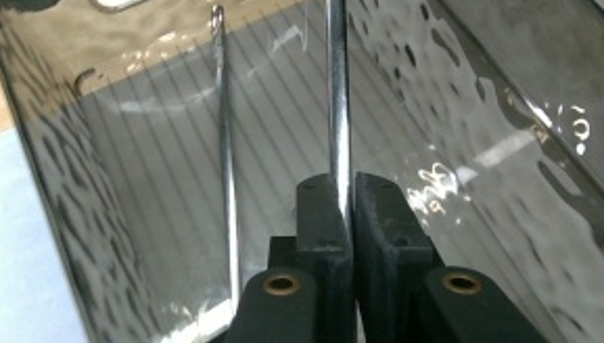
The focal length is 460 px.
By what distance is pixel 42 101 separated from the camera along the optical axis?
0.182 m

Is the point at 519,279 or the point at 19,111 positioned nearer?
the point at 19,111

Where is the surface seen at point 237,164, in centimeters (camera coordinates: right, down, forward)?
(-3.2, -0.4, 22.3)

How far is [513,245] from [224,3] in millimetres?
194

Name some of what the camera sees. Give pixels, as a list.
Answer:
- thin shiny metal rod [337,86]

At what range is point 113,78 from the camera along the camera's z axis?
24.5cm

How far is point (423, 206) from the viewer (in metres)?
0.211

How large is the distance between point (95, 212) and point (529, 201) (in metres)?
0.168

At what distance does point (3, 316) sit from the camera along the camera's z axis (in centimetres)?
19.9

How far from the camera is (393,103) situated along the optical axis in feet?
0.764

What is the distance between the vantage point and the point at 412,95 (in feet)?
0.717

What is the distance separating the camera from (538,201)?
0.166 m

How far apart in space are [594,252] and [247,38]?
0.192 meters

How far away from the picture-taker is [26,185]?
0.738 feet

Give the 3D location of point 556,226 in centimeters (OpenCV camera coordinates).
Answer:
(9.2, 2.0, 16.1)

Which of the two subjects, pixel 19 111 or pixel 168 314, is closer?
pixel 19 111

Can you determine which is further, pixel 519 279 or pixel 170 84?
pixel 170 84

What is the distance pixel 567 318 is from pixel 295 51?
0.594ft
